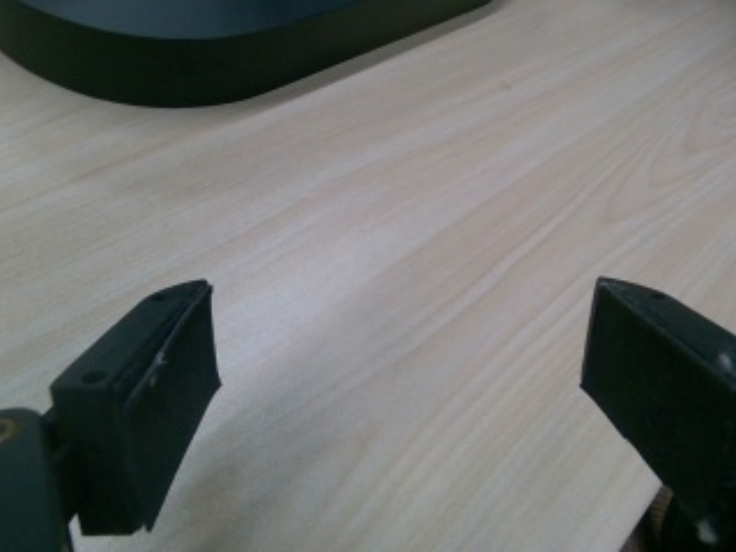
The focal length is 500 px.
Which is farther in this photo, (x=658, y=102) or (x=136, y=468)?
(x=658, y=102)

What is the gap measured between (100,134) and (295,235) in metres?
0.08

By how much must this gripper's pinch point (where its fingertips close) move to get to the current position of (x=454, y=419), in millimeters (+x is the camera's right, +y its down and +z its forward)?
(21, 37, 41)

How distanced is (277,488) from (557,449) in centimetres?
8.8

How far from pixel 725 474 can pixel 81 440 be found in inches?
3.32

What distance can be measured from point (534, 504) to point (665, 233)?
13.9 cm

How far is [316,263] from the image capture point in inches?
6.64

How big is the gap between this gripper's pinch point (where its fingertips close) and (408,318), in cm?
5.5

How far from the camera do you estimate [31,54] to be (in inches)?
6.53

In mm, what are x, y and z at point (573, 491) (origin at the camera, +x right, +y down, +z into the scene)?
(62, 65, 153)

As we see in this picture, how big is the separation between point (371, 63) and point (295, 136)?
6.1 centimetres

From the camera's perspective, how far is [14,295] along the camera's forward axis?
13.8 cm

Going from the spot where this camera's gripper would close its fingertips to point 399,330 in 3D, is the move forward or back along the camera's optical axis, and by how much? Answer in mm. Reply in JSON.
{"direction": "forward", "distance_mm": 51}

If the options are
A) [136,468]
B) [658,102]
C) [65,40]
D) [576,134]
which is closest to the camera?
[136,468]

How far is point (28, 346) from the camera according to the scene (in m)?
0.13

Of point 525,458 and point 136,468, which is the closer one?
point 136,468

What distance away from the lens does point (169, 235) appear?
0.16m

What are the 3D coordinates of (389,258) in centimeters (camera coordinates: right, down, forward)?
(0.8, -0.6, 17.7)

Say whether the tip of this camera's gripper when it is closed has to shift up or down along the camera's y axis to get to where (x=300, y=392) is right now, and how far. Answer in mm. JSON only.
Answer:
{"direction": "down", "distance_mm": 27}

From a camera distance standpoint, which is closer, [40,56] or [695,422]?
[695,422]

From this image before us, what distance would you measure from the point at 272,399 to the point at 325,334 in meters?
0.03

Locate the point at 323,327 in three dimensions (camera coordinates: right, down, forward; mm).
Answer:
(-14, 16, 158)

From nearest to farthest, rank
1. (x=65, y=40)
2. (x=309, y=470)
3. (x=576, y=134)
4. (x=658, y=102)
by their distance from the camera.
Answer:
1. (x=309, y=470)
2. (x=65, y=40)
3. (x=576, y=134)
4. (x=658, y=102)

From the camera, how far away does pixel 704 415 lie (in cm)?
7.0

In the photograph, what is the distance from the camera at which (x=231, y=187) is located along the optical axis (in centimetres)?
17.4

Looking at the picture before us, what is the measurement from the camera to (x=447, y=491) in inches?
5.64

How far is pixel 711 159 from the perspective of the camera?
0.26 m
